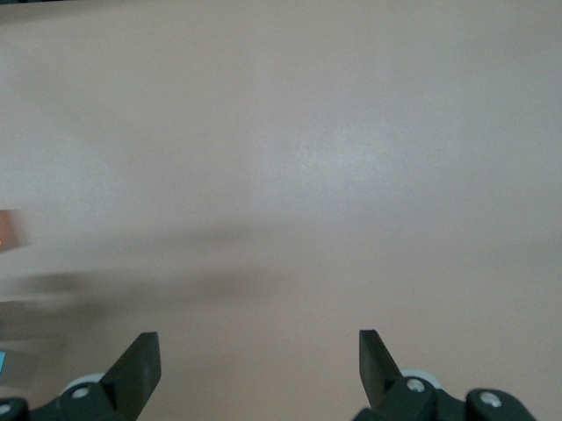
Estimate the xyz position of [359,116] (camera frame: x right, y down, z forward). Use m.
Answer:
(0.120, -0.150, 0.531)

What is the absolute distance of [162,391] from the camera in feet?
1.854

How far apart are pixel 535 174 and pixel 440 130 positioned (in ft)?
0.554

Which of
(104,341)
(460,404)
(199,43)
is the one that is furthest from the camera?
(104,341)

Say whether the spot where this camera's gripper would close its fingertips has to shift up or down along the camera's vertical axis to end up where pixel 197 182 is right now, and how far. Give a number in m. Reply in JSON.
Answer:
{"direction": "up", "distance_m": 0.106}

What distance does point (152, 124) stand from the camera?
1.751 feet

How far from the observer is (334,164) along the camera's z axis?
537 mm

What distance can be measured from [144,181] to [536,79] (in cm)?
63.6

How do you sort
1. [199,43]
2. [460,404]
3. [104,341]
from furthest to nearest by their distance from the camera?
[104,341] > [199,43] > [460,404]

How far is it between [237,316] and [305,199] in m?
0.220

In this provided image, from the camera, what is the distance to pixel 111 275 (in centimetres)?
55.1

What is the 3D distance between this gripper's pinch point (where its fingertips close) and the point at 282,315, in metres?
0.407

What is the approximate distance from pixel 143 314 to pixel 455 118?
0.592 m

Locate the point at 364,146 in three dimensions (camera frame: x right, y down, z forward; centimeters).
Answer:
(12.8, -10.2, 53.5)

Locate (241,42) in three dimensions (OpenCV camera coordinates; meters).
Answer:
(-0.065, -0.263, 0.524)

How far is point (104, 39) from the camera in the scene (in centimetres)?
52.5

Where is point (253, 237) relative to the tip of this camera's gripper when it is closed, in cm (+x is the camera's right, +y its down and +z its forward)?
(-3.7, -1.9, 38.2)

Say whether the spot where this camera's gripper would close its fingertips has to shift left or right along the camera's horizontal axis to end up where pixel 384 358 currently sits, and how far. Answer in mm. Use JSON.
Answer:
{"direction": "right", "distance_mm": 47}

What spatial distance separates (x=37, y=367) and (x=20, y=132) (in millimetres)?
388

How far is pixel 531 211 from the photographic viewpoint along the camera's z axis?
54.0 cm

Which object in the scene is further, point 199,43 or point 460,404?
point 199,43

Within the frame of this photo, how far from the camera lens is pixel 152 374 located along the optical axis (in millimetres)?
141

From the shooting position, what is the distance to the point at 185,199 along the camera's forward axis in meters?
0.542

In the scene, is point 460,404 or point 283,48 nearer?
point 460,404

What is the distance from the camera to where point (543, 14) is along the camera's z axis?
0.518 m

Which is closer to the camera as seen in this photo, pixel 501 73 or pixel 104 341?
pixel 501 73

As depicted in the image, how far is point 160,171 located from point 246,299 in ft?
0.814
